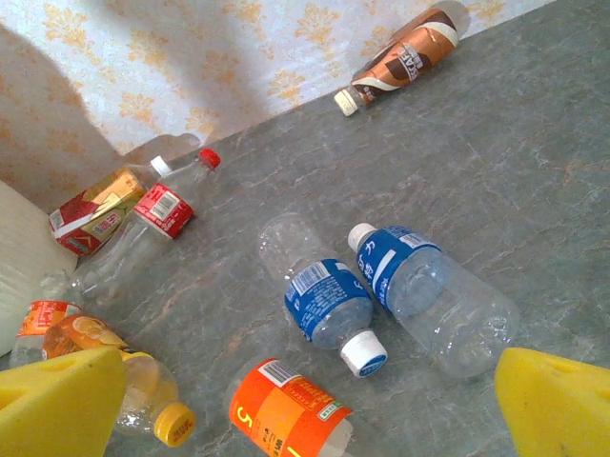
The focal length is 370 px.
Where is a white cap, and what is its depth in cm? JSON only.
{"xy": [363, 352], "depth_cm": 27.4}
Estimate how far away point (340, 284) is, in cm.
29.7
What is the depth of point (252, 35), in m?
0.483
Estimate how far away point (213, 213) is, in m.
0.497
